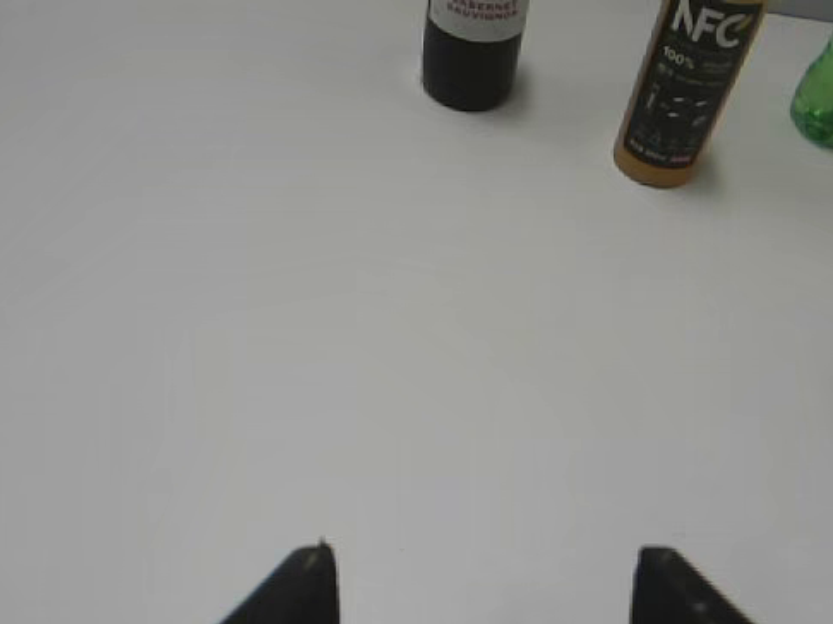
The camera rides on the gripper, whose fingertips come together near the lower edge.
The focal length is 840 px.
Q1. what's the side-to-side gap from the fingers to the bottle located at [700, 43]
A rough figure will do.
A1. To be in line with the bottle located at [700, 43], the fingertips should slide 11 cm to the right.

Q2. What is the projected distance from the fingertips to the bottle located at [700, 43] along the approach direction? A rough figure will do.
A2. The forward distance from the fingertips along the gripper's axis to the bottle located at [700, 43] is 37 cm.

